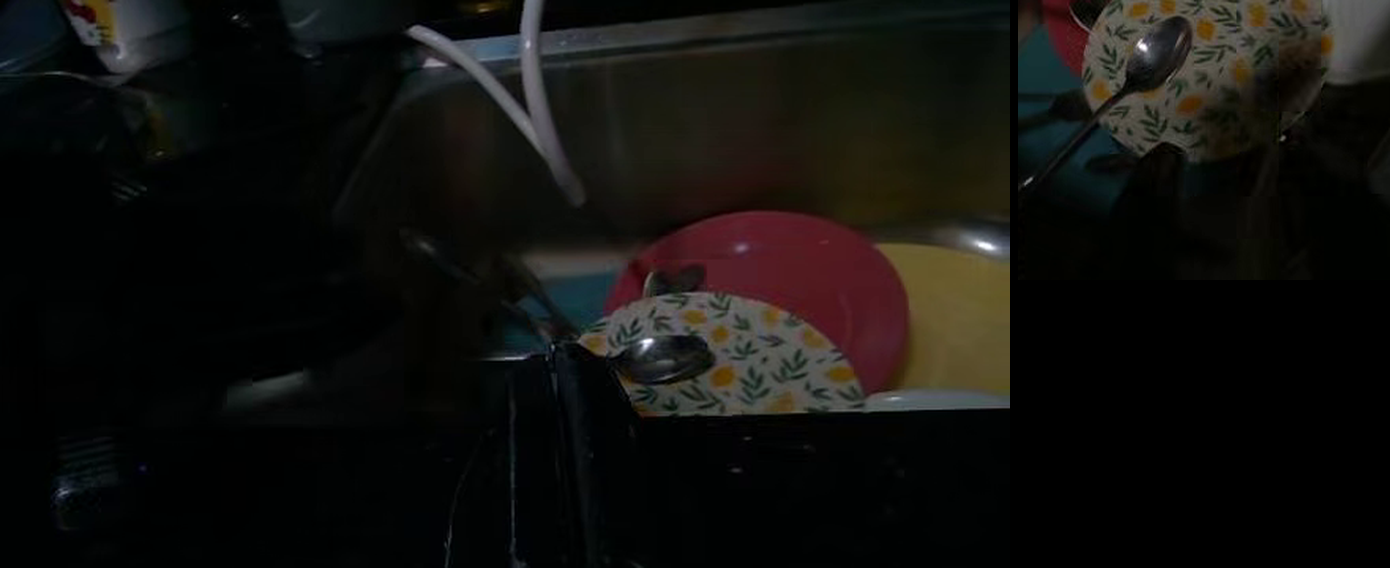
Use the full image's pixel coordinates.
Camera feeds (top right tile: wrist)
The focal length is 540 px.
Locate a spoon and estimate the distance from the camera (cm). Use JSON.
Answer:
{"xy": [1157, 53], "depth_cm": 40.9}

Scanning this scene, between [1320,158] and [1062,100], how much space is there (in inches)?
13.38

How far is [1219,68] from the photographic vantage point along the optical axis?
39.7 centimetres

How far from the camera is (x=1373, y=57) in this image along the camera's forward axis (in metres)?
0.402

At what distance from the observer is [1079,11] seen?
1.502 ft

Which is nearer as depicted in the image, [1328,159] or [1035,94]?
[1328,159]

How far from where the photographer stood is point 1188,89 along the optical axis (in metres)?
0.393

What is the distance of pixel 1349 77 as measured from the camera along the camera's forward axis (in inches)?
15.84

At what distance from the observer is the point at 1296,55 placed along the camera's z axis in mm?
392

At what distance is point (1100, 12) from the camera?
1.496 ft

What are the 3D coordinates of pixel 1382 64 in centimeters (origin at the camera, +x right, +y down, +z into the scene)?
(13.1, -5.6, 39.7)

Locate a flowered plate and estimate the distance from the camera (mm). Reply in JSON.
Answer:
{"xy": [1221, 65], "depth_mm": 398}

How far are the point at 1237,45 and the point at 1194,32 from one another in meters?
0.037

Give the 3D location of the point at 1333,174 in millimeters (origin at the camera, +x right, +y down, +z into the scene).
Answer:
(20, 5, 86)

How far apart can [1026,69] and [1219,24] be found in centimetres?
17.0

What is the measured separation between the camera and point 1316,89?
0.377 m

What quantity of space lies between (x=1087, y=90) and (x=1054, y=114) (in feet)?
0.100
